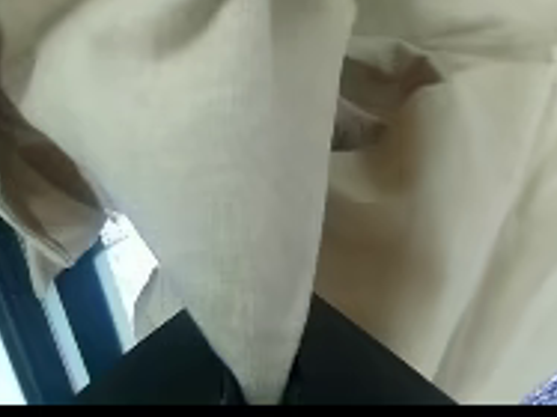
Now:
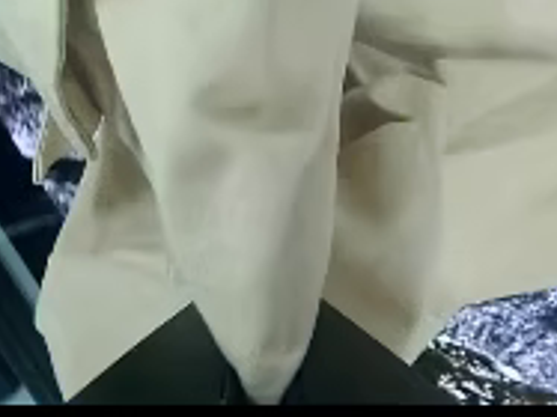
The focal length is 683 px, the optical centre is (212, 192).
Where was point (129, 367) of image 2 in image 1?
on the gripper
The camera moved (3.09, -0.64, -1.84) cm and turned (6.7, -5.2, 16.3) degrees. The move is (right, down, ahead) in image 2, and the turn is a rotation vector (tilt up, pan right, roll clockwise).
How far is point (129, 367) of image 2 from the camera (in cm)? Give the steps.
In image 1: it moves with the camera, so can't triangulate
Estimated depth ~ 11.5 cm
